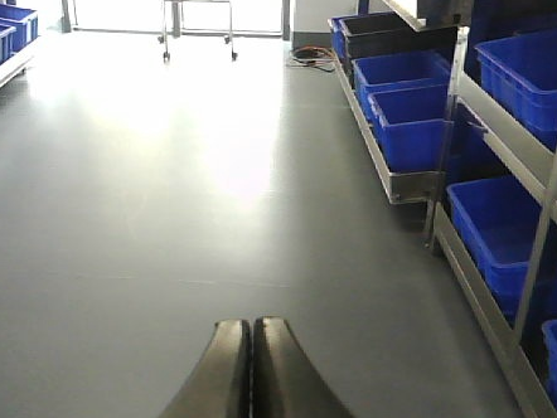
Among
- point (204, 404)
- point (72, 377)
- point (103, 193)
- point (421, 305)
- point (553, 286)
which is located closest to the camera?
point (204, 404)

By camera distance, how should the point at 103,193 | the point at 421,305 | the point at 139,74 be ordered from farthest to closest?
the point at 139,74 > the point at 103,193 > the point at 421,305

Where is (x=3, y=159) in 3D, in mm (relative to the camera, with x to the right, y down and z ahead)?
(-1170, -212, 2608)

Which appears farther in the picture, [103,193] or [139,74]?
[139,74]

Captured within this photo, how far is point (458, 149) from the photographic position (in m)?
1.876

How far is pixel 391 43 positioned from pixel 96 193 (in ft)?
4.739

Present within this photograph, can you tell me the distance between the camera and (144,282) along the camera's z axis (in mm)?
1805

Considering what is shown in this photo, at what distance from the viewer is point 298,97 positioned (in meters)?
3.500

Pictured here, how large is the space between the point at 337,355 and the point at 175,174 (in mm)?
1247

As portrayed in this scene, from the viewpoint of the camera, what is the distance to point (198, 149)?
9.158ft

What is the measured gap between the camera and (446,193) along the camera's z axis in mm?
1903

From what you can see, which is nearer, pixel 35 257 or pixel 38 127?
pixel 35 257

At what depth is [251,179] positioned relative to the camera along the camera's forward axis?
2.510 m

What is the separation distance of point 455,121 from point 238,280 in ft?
2.568

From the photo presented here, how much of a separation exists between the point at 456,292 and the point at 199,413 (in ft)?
5.975

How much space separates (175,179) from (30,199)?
55.3cm

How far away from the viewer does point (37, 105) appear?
10.814 feet

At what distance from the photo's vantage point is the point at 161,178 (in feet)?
8.197

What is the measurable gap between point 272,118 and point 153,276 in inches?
60.12

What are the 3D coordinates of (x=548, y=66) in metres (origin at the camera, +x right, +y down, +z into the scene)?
(0.656, -0.349, 1.563)

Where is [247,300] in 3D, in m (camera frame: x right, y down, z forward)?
(-0.088, 0.258, 1.756)

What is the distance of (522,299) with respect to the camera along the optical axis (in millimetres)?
1313

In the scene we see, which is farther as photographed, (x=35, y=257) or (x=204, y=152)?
(x=204, y=152)
